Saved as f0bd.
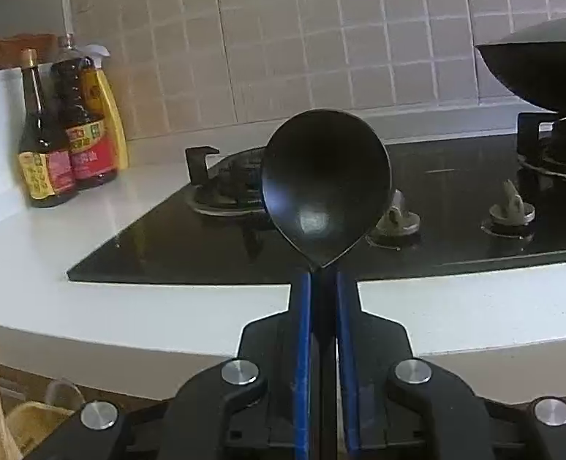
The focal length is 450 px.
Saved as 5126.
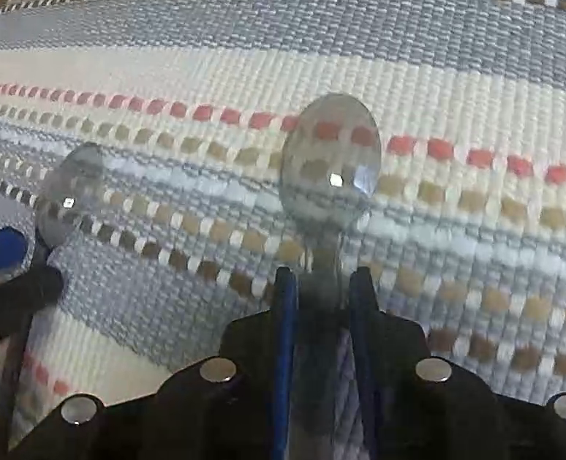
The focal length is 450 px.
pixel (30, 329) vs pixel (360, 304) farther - pixel (30, 329)
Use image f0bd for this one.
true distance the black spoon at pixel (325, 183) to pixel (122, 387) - 27 cm
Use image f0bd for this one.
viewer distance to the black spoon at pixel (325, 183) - 13 cm
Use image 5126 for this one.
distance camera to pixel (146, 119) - 18 cm
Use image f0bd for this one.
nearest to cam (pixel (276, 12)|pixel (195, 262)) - pixel (195, 262)
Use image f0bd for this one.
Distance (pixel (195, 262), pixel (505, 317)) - 27 cm
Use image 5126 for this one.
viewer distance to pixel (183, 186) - 16 cm
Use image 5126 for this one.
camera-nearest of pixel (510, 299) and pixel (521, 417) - pixel (521, 417)
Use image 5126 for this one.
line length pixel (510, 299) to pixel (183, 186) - 12 cm
